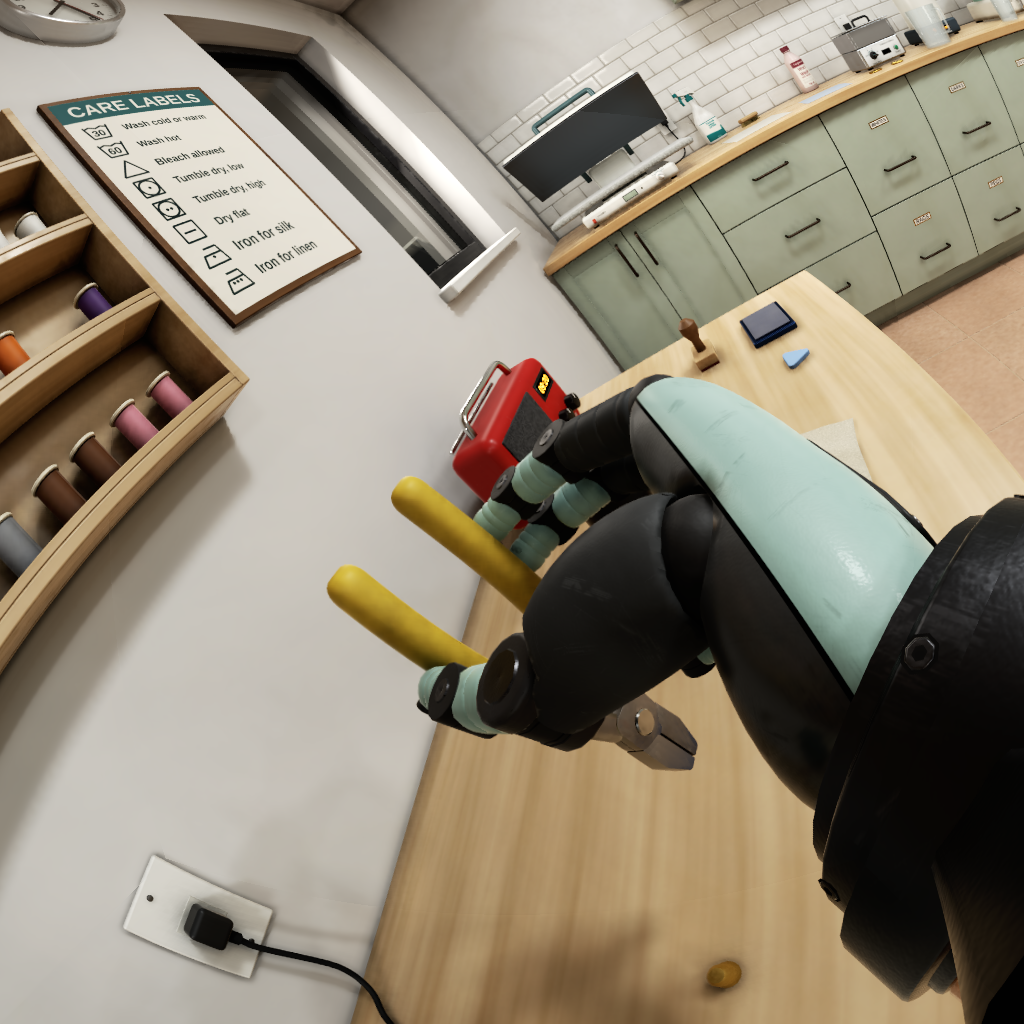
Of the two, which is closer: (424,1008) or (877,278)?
(424,1008)

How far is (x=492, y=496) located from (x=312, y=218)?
2.725ft

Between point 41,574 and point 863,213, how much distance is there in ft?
7.122

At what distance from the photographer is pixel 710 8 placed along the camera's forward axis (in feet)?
4.222

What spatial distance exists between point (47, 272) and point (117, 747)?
18.18 inches

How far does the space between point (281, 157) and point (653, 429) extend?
41.35 inches

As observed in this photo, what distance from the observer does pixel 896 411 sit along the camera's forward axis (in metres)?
0.396

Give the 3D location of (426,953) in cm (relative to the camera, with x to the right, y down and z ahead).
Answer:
(-7.3, 37.9, 32.1)

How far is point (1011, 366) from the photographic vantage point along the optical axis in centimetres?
100.5

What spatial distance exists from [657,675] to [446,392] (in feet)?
2.745

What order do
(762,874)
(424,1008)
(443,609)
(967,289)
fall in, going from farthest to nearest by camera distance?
(967,289)
(443,609)
(424,1008)
(762,874)

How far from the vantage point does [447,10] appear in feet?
4.836

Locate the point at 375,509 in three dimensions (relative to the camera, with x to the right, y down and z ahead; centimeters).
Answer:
(-17.2, -0.3, 63.0)

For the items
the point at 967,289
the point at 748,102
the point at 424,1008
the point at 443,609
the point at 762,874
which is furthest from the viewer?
the point at 748,102

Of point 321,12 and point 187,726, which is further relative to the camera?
point 321,12

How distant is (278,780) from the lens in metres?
0.385

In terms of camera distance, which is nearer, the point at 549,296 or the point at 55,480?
the point at 55,480

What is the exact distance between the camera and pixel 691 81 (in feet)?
5.064

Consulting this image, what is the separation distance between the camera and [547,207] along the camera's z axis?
2.059 m

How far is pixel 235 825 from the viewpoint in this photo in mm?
333

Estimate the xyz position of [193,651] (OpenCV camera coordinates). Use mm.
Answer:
(-278, 122, 377)

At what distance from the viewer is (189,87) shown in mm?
589

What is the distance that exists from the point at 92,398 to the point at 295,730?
1.219 ft
